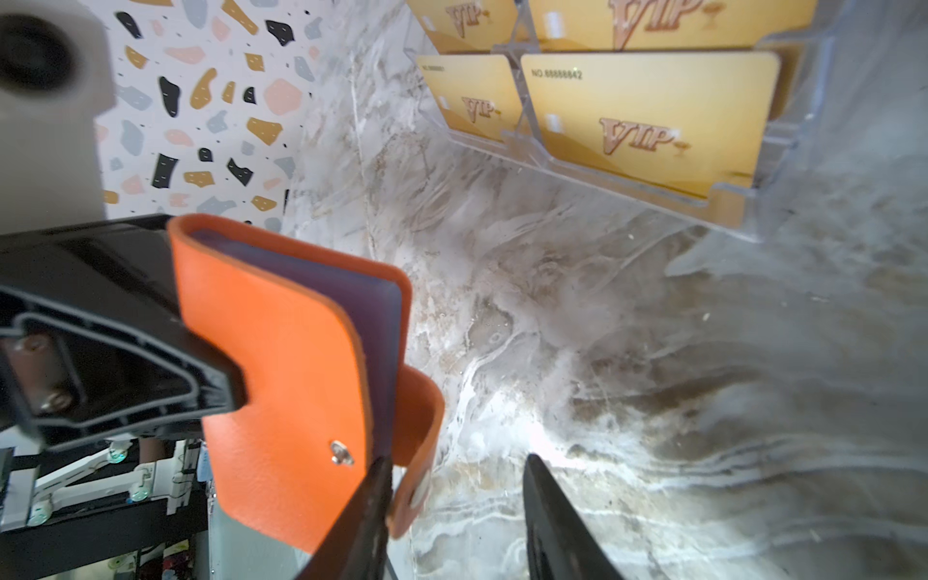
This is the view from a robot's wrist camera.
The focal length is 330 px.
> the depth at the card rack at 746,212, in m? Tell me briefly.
The depth of the card rack at 746,212 is 0.111 m.
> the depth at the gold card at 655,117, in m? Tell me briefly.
The depth of the gold card at 655,117 is 0.105 m.
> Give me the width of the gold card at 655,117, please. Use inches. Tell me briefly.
The gold card at 655,117 has a width of 1.7 in.
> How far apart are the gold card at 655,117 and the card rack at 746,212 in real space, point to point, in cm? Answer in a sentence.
A string stretched from the gold card at 655,117 to the card rack at 746,212 would measure 4.5 cm.
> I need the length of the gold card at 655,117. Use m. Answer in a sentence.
At its longest, the gold card at 655,117 measures roughly 0.083 m.
